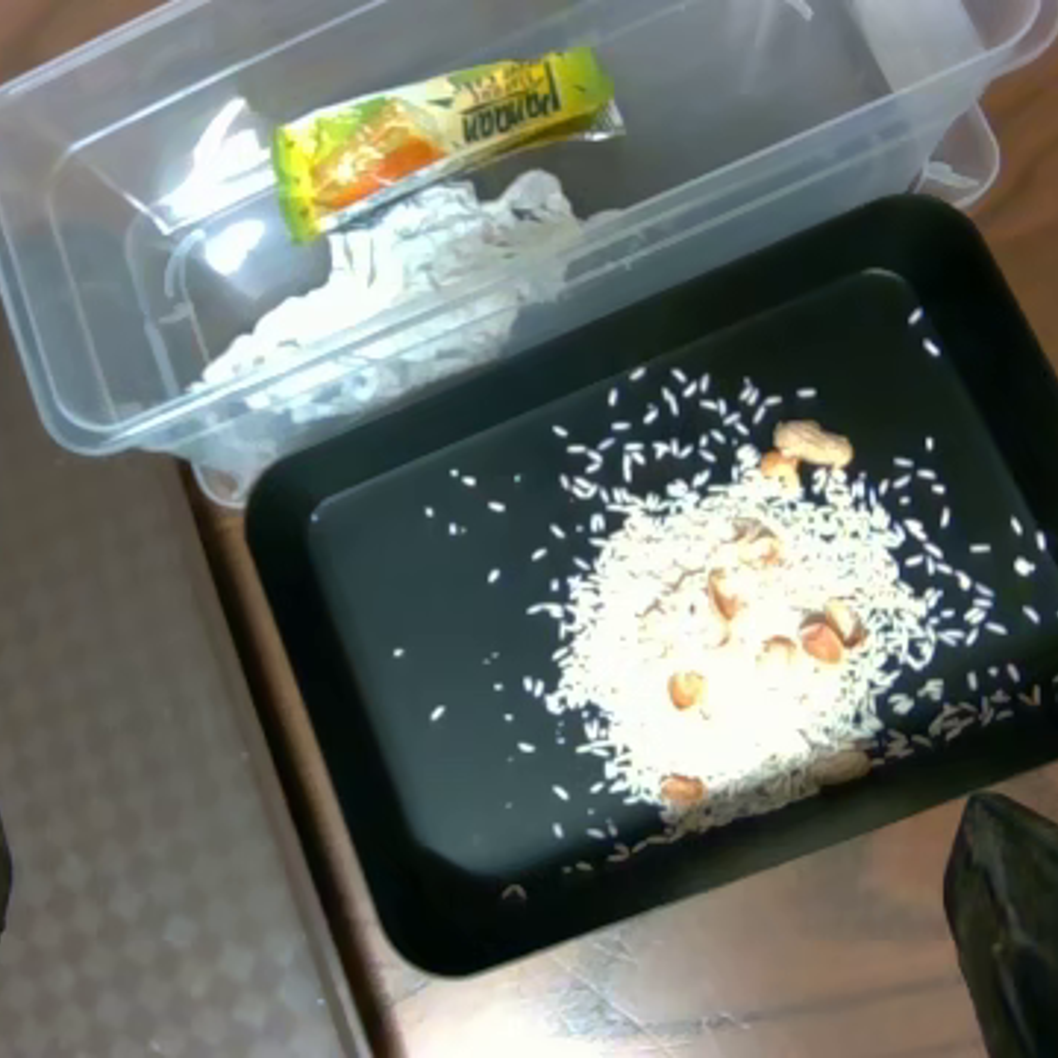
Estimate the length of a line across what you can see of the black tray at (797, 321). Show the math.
Physical span ≈ 20.1 cm
Opposite edges: (613, 314), (814, 848)
Apparent span = √((814 − 613)² + (848 − 314)²) = 571 px
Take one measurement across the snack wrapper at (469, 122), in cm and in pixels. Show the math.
Physical span ≈ 13.4 cm
Opposite edges: (280, 186), (606, 76)
Apparent span = √((606 − 280)² + (186 − 76)²) = 344 px
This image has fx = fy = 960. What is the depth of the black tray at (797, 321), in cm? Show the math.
Depth = focal length × physical span ÷ apparent span = 960 × 20.1 ÷ 571 = 33.8 cm
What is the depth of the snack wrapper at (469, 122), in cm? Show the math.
Depth = focal length × physical span ÷ apparent span = 960 × 13.4 ÷ 344 = 37.4 cm
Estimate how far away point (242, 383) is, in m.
0.28
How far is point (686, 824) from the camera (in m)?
0.34
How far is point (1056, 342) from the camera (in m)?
0.34
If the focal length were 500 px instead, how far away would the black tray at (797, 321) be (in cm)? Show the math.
Depth = focal length × physical span ÷ apparent span = 500 × 20.1 ÷ 571 = 17.6 cm
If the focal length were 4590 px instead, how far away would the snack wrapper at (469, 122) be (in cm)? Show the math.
Depth = focal length × physical span ÷ apparent span = 4590 × 13.4 ÷ 344 = 178.8 cm
